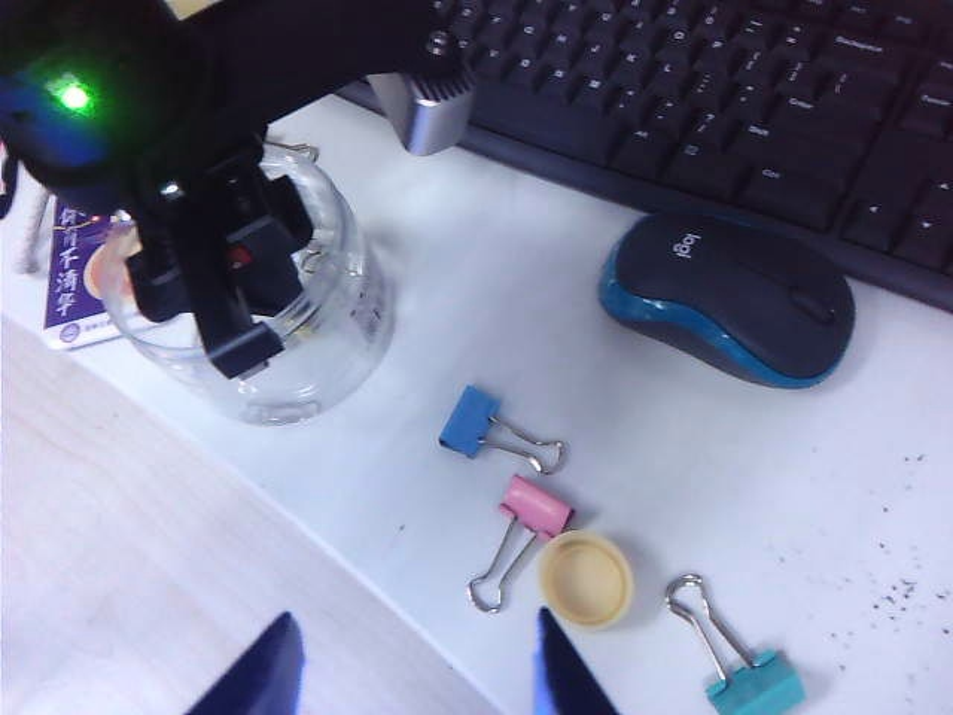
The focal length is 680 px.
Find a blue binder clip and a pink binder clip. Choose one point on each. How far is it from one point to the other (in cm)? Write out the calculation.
Blue binder clip: pixel (474, 416), depth ≈ 27.3 cm
Pink binder clip: pixel (527, 505), depth ≈ 25.2 cm
Offset in the image plane ≈ 3.7 cm
Depth offset = 27.3 - 25.2 = 2.1 cm
Straight-line distance = √(offset in the image plane² + depth offset²) = √(3.7² + 2.1²) = 4.3 cm
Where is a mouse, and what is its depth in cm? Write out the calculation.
Pixel: (739, 297)
Edge pixels: (618, 241), (846, 344)
Apparent span = √((846 - 618)² + (344 - 241)²) = 250 px
Physical span ≈ 9.4 cm
Depth = focal length · physical span / apparent span = 680 · 9.4 / 250 = 25.6 cm
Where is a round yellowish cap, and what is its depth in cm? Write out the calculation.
Pixel: (587, 581)
Edge pixels: (539, 579), (632, 579)
Apparent span = 632 - 539 = 93 px
Physical span ≈ 3.2 cm
Depth = focal length · physical span / apparent span = 680 · 3.2 / 93 = 23.4 cm
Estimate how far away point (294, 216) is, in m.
0.208
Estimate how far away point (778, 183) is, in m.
0.283
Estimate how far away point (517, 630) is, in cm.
24.1
